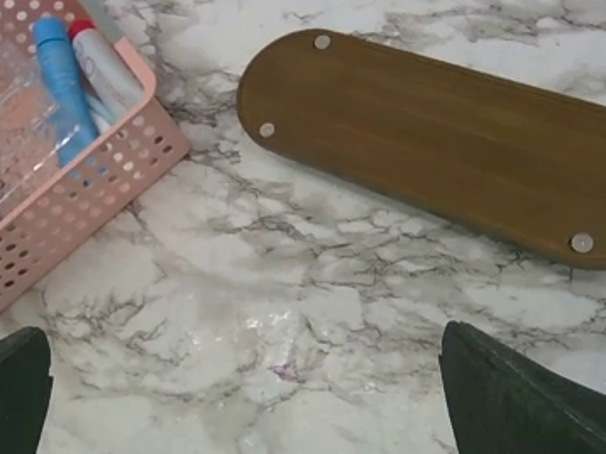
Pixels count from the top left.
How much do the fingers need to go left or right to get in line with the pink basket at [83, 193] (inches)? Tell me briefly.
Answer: From here, 5.1 inches left.
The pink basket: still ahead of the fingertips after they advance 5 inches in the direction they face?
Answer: Yep
